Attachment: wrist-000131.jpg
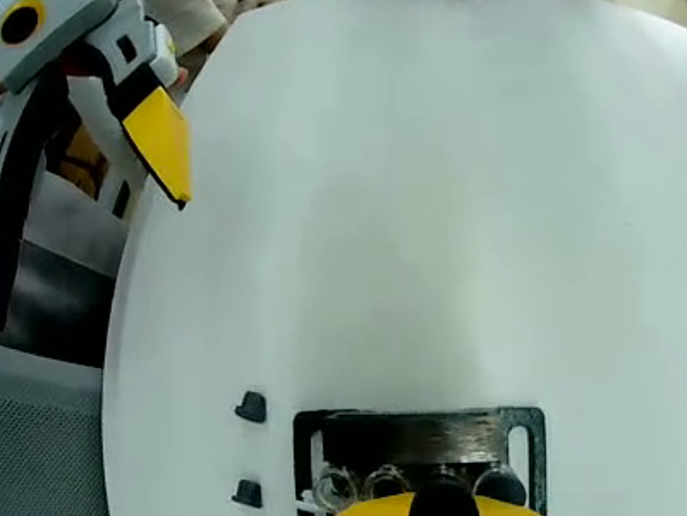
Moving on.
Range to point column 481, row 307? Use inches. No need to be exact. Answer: 8 inches.
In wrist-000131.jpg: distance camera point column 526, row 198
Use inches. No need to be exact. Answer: 8 inches.
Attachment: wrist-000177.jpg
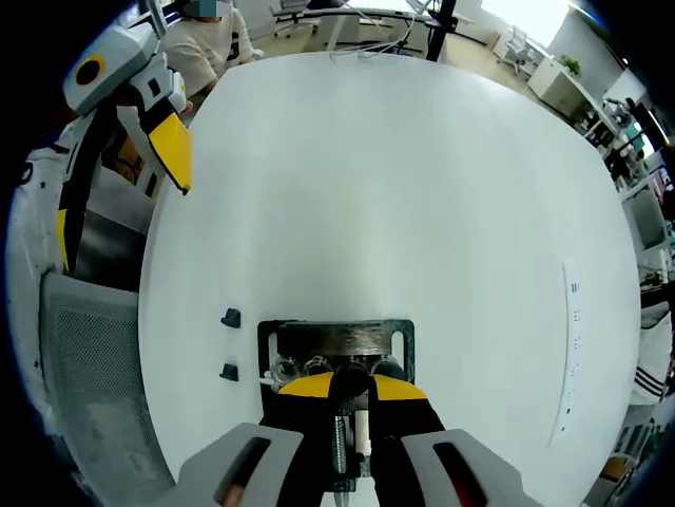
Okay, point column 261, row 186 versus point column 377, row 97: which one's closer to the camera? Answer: Point column 261, row 186.
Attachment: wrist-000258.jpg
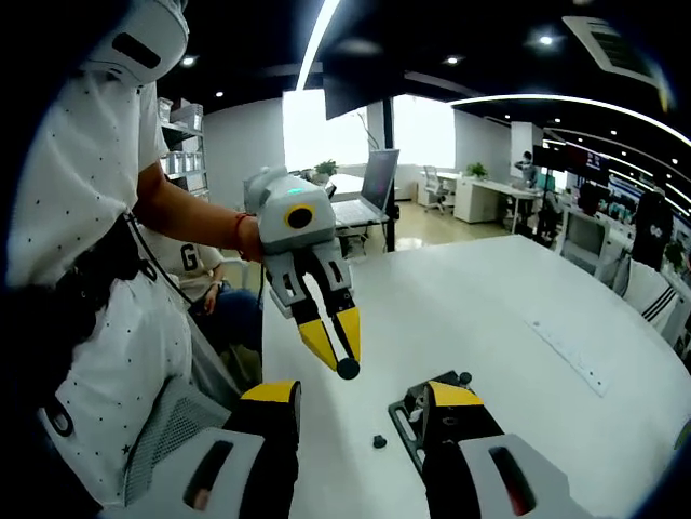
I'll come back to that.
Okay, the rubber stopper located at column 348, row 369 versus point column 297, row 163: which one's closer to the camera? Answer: The rubber stopper located at column 348, row 369.
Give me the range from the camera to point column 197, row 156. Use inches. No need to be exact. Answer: 79 inches.
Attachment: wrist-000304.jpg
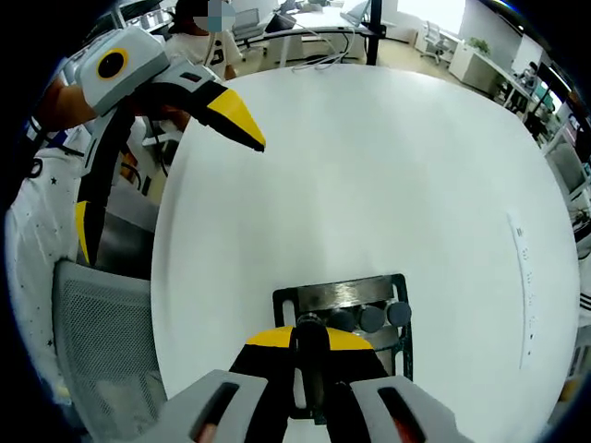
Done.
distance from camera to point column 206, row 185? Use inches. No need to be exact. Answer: 10 inches.
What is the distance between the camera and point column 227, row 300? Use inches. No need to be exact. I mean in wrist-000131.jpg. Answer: 9 inches.
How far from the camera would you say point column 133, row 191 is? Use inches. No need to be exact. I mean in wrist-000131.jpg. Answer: 12 inches.
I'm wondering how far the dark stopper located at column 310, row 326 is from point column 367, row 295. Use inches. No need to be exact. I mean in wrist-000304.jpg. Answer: 2 inches.
